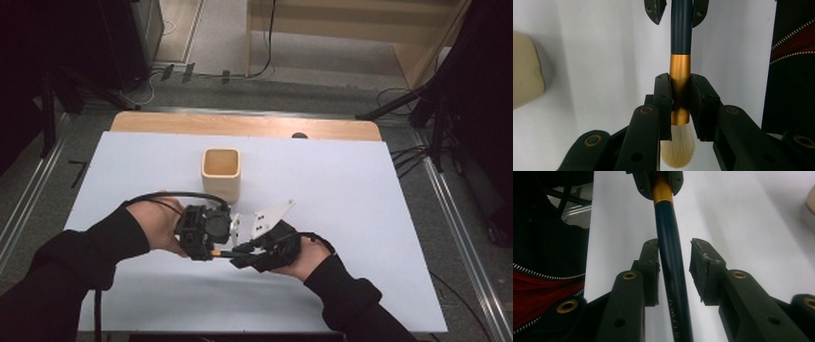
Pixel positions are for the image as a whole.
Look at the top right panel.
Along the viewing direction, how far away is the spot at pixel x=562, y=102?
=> 0.204 metres
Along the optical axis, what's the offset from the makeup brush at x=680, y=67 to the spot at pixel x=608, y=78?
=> 0.112 metres
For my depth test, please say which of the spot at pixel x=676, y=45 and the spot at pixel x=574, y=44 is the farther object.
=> The spot at pixel x=574, y=44
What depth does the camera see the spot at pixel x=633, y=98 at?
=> 0.201 metres
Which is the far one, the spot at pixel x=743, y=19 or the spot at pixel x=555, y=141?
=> The spot at pixel x=555, y=141
